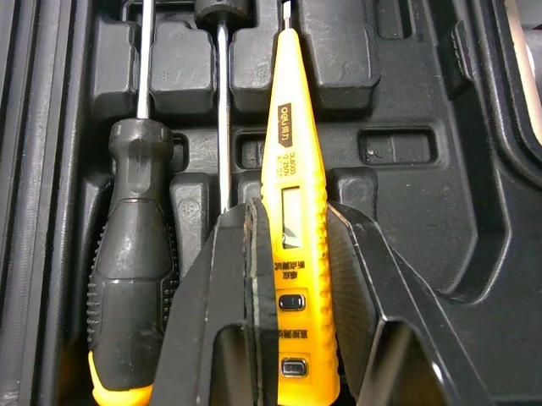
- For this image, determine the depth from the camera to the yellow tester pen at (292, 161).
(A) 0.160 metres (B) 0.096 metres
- (B)
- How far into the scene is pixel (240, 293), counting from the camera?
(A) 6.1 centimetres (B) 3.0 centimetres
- (A)
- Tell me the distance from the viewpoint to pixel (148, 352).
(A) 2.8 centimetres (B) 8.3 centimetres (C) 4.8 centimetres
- (B)
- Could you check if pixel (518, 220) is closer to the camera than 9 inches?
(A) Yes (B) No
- (A)
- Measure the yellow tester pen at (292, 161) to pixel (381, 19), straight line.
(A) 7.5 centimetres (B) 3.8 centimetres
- (A)
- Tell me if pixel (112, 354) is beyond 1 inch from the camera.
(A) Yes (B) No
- (A)
